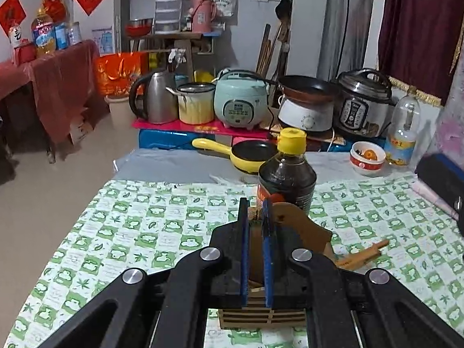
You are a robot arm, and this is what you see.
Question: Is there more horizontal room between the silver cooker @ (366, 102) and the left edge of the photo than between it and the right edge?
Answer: Yes.

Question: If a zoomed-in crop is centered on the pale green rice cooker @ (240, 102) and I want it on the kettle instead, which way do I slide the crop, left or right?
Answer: Left.

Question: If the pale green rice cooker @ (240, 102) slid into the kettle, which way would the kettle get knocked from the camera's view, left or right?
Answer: Left.

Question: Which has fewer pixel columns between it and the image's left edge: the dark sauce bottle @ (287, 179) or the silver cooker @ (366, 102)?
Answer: The dark sauce bottle.

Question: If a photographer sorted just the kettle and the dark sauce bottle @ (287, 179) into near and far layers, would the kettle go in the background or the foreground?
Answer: The background.

